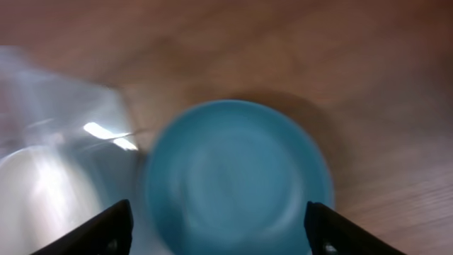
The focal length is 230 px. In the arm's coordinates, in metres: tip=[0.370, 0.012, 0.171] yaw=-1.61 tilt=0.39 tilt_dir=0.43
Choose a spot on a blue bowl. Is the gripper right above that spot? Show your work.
Blue bowl: at (236, 172)
Where the gripper would land: (252, 143)
Error right in the picture ≈ -0.019 m
Error up in the picture ≈ -0.036 m
Picture right, in the arm's axes = (cos(yaw), sin(yaw)) = (cos(-1.61), sin(-1.61)) = (-0.039, -0.999)
Picture up, in the arm's axes = (-sin(yaw), cos(yaw)) = (0.999, -0.039)
Move = error right × picture right + error up × picture up = -0.019 × (-0.039, -0.999) + (-0.036) × (0.999, -0.039) = (-0.035, 0.020) m
Target = tip + move = (0.370, 0.012) + (-0.035, 0.020) = (0.335, 0.032) m
Length of the move = √((-0.035)² + 0.020²) = 0.040 m
Lined up (within 0.02 m)? 0.040 ≥ 0.02, so no
